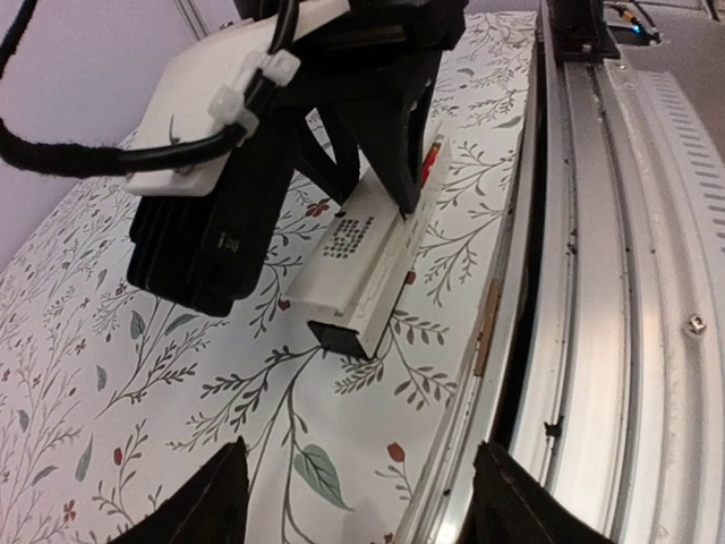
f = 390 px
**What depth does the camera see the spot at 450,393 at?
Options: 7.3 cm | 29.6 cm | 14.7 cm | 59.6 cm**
14.7 cm

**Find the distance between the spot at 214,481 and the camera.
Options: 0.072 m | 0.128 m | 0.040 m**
0.072 m

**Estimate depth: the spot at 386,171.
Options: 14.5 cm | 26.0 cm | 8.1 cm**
14.5 cm

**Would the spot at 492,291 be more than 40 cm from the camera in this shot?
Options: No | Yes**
No

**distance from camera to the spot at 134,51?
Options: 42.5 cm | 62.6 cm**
62.6 cm

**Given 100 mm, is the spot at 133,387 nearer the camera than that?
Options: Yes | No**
No

